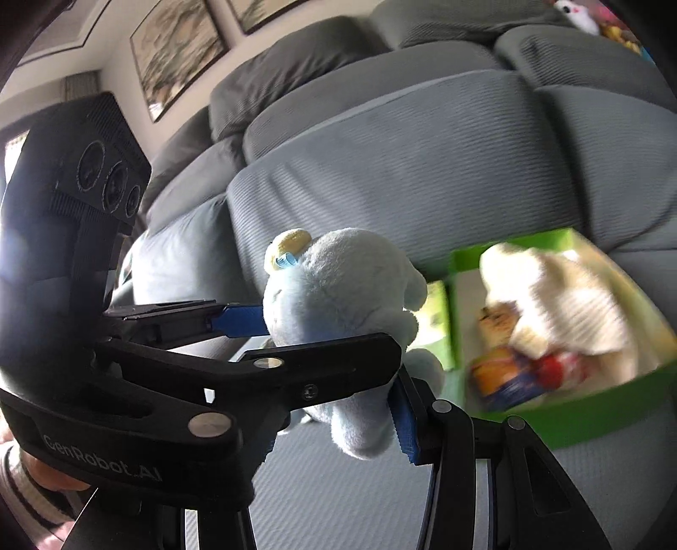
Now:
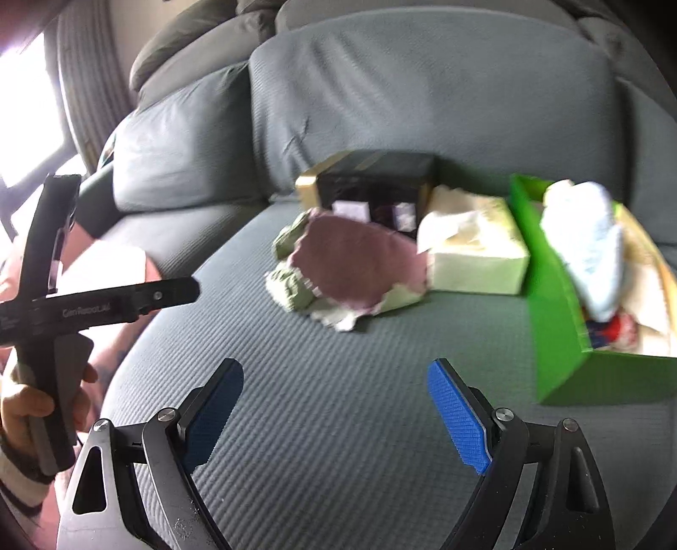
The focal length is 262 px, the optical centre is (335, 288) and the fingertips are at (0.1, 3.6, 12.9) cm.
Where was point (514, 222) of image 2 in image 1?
[444, 303]
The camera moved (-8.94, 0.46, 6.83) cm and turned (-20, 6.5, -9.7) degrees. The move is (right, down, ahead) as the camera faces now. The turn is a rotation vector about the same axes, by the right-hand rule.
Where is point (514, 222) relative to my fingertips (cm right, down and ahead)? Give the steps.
In image 1: (444, 303)
Lens distortion: too large to triangulate
Depth by eye ≈ 21.8 cm
Right of the camera ≈ 18.4 cm
Down from the camera ≈ -6.8 cm
From the fingertips = (right, down, depth) - fingertips = (18.4, -6.8, 21.8) - (0.1, 3.6, 12.9) = (18.3, -10.4, 8.9) cm
Would the fingertips close on that exact spot? no
